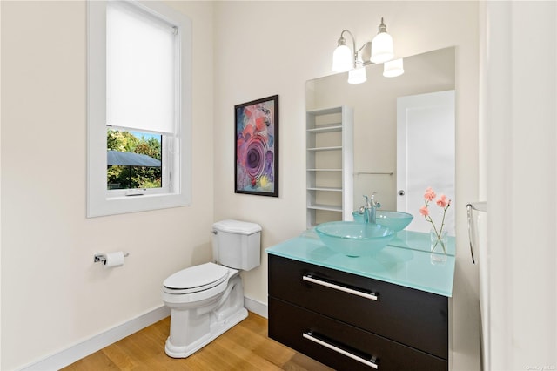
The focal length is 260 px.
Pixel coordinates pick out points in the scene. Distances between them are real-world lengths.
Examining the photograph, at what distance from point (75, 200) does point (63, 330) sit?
2.70ft

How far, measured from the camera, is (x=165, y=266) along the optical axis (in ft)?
7.27

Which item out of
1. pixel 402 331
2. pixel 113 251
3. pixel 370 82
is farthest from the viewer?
pixel 113 251

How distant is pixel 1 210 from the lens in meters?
1.44

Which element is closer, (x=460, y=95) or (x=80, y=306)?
(x=460, y=95)

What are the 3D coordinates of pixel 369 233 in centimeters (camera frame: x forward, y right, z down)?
(156, 54, 29)

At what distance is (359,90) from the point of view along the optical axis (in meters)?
1.64

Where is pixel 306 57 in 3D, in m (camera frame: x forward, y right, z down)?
(1.89, 0.20, -0.92)

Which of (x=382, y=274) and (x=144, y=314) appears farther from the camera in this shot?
(x=144, y=314)

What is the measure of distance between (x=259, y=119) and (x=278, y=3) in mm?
885

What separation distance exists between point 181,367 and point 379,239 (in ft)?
4.79

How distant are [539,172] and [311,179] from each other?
1.65 m

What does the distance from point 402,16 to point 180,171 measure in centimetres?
194

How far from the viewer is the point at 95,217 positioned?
5.90 feet

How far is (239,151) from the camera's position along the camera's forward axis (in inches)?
91.9

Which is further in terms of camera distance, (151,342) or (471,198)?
(151,342)

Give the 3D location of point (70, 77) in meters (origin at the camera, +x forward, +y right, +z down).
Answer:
(1.67, -1.32, -0.69)

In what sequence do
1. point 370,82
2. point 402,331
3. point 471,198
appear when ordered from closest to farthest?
point 402,331 < point 471,198 < point 370,82

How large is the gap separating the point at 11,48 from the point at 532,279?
2275mm

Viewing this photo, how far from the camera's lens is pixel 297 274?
4.66 feet

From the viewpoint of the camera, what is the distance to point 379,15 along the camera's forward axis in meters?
1.58

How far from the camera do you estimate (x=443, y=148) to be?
139 cm

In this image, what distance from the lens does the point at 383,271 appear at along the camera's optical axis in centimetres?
121
